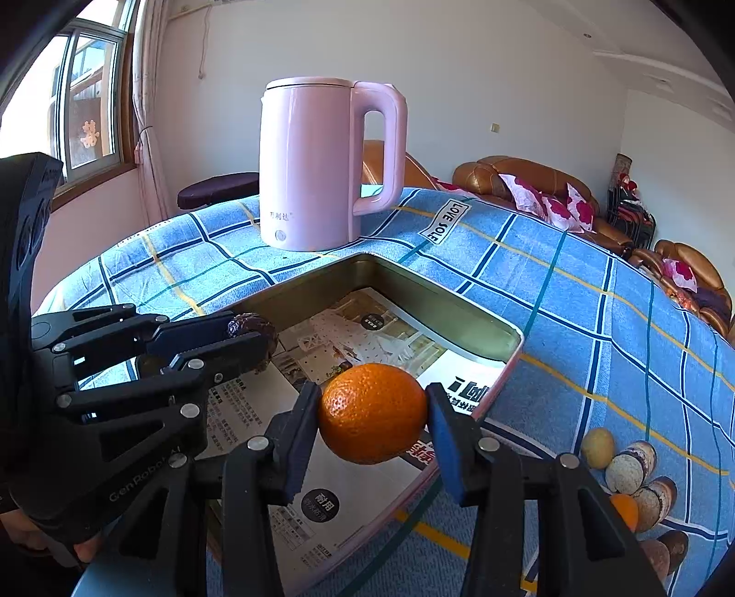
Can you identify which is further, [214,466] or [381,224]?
[381,224]

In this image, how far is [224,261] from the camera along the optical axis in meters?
0.301

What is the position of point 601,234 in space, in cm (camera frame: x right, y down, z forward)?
(242.8, -85.8, 214.3)

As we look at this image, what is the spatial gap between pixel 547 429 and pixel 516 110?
3.021 meters

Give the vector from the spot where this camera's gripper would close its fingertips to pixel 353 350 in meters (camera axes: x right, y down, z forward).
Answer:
(-0.014, -0.012, 0.077)

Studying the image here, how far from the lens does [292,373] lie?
18.4cm

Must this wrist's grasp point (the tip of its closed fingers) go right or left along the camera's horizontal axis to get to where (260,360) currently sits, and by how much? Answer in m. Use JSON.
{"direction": "left", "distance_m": 0.060}

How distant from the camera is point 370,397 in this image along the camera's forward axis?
9.9 centimetres

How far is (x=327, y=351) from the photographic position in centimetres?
20.4

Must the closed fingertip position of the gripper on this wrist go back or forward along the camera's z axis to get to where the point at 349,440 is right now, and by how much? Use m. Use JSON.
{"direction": "back", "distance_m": 0.035}

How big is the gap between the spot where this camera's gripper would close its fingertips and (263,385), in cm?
8.4

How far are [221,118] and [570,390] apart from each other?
234.2 cm

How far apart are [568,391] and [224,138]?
2318mm

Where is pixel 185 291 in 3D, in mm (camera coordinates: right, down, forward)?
(-196, -26, 251)

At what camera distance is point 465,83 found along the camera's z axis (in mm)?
1711

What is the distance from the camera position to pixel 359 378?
0.106 m

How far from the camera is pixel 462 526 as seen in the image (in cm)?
10.8

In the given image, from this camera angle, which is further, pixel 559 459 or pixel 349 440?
pixel 349 440

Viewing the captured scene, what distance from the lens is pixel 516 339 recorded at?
162mm

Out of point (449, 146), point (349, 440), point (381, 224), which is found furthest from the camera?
point (449, 146)

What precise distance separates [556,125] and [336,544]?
3.591 meters

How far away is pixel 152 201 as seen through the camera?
1364 mm

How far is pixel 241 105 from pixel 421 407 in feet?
7.485

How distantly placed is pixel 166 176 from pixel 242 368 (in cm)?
236.4

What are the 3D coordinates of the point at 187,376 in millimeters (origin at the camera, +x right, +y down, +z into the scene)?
(-72, 24, 91)

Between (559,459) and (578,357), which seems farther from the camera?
(578,357)

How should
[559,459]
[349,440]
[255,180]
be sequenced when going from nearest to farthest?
[559,459] → [349,440] → [255,180]
